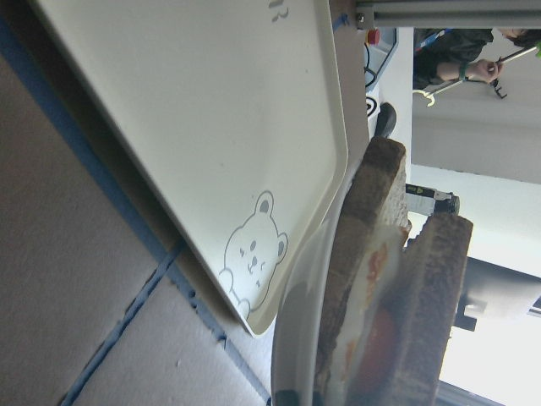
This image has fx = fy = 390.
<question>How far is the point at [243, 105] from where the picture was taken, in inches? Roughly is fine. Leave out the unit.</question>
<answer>11</answer>
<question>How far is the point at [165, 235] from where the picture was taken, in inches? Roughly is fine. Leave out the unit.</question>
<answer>10</answer>
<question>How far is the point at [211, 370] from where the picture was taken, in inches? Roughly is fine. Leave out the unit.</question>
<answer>12</answer>
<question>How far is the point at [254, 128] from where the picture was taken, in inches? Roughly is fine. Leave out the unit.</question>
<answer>12</answer>
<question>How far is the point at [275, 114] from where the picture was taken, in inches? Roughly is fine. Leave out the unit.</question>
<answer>13</answer>
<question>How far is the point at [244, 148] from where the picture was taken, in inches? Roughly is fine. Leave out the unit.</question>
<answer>12</answer>
